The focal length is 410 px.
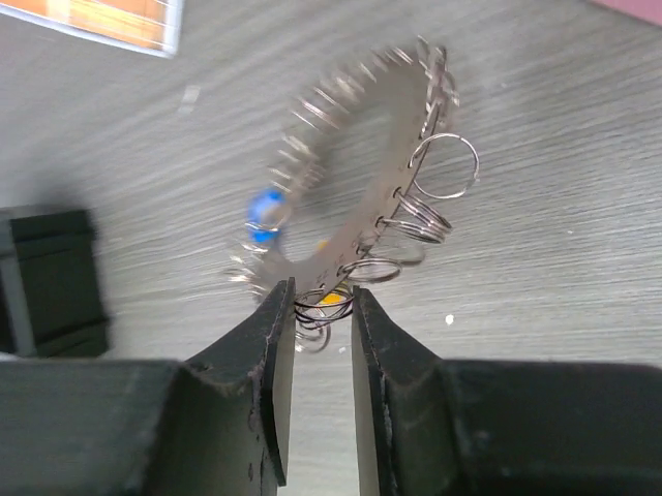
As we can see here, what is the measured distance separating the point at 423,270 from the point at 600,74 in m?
0.13

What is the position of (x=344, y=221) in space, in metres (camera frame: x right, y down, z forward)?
(0.008, -0.017, 0.261)

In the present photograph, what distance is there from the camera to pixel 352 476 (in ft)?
1.00

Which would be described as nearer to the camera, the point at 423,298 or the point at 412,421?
the point at 412,421

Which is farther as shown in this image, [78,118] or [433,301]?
[78,118]

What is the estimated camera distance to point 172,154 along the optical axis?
0.32 metres

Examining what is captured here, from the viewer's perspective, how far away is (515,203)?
0.698 ft

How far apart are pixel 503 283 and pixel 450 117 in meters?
0.10

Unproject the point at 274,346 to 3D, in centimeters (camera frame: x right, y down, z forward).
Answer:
(-1.3, 2.2, 9.1)

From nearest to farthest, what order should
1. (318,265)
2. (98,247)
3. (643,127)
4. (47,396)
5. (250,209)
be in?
(47,396)
(643,127)
(318,265)
(250,209)
(98,247)

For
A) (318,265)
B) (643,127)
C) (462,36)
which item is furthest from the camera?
(318,265)

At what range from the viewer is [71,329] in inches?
14.57

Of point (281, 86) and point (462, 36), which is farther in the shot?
point (281, 86)

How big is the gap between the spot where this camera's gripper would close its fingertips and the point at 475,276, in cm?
11.7

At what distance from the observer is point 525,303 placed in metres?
0.22

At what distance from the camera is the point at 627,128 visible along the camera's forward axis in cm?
18.5

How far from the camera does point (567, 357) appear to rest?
0.715ft

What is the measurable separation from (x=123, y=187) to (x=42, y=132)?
11.8 centimetres

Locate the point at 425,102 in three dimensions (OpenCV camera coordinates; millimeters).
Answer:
(51, -79, 220)

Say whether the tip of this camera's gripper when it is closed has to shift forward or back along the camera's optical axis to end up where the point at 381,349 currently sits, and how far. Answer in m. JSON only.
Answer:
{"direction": "back", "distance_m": 0.062}

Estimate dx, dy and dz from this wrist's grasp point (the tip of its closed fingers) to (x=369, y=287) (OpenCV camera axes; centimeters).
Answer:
(2.7, 0.8, 11.4)

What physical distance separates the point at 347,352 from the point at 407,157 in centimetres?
14.0

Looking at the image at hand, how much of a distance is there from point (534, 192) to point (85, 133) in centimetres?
36.4

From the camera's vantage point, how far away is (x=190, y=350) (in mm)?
356

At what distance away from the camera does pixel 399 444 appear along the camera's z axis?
6.0 centimetres

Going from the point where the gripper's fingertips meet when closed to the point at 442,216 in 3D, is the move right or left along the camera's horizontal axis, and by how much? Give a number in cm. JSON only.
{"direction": "right", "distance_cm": 6.4}

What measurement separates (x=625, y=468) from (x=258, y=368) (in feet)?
0.19
